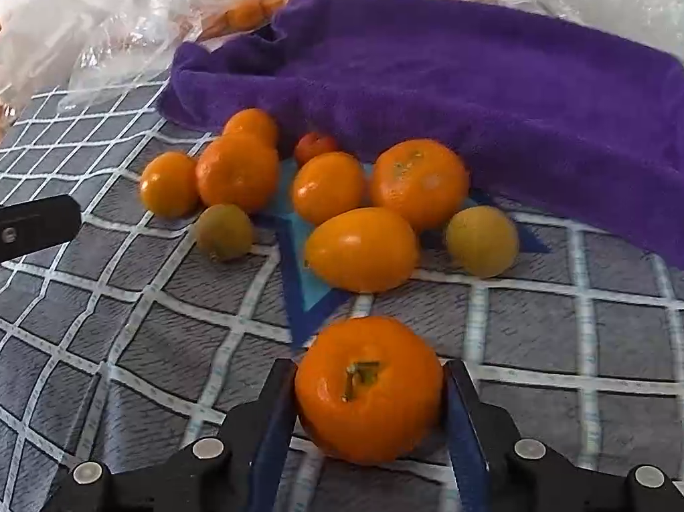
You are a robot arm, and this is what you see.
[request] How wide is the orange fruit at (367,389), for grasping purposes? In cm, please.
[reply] 3.6 cm
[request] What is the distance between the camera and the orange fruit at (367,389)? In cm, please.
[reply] 9.1 cm
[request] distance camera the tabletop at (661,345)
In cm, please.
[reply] 12.8 cm
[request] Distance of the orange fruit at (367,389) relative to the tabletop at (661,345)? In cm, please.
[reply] 11.9 cm
